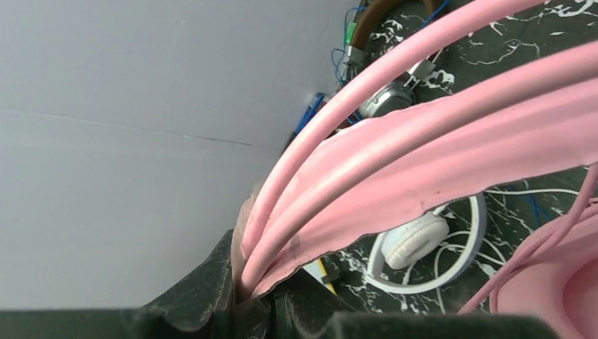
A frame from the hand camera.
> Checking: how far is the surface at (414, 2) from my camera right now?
~57.1 cm
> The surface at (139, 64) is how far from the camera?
~53.3 cm
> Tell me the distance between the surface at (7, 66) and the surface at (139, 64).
~16.3 cm
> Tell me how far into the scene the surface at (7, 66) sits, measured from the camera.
~45.4 cm
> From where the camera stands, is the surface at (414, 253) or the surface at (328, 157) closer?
The surface at (328, 157)
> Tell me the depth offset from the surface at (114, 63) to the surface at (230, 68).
~8.7 cm
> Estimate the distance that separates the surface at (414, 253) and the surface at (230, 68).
~38.1 cm
